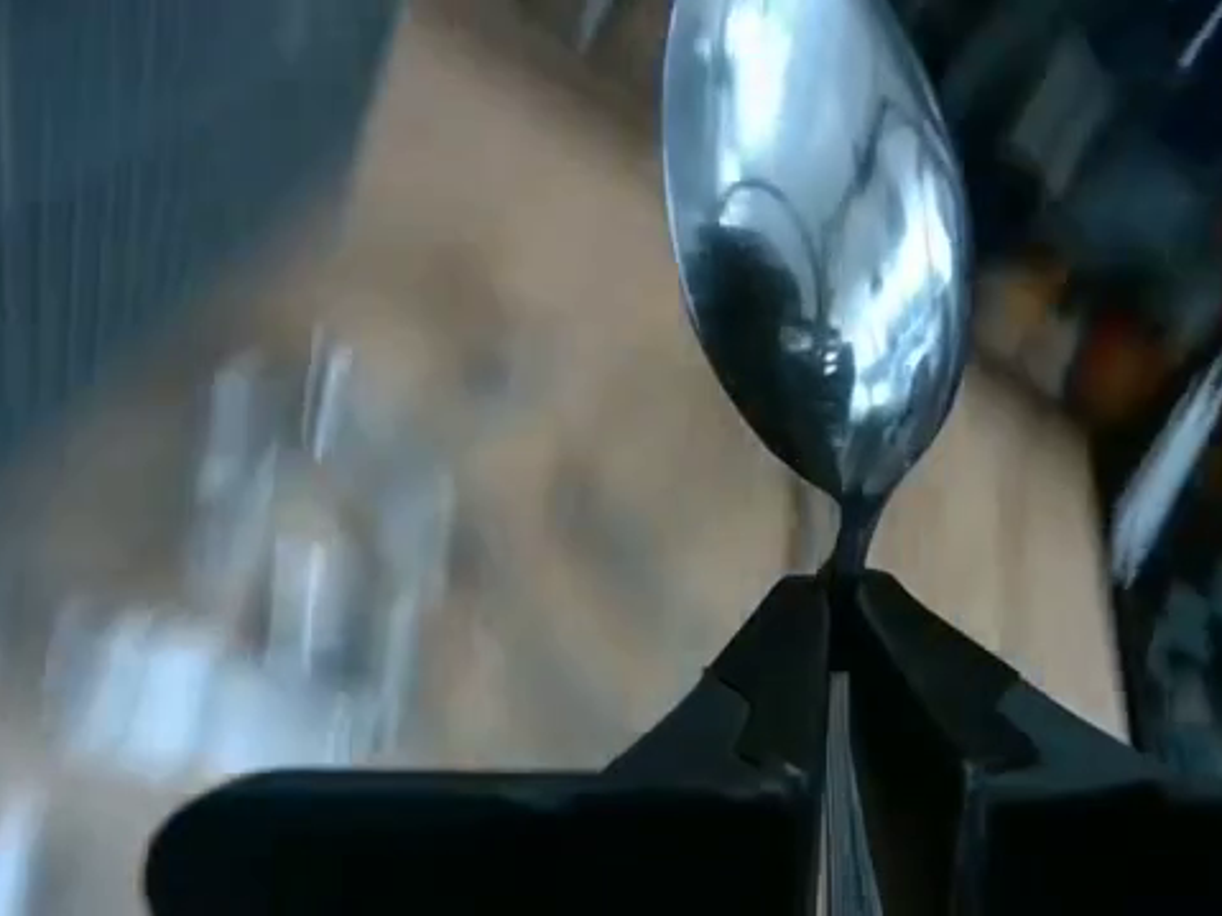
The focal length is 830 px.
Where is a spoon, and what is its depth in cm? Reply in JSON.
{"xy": [812, 184], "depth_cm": 10.0}
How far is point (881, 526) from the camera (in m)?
0.484
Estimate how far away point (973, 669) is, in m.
0.075
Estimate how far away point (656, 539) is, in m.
0.384
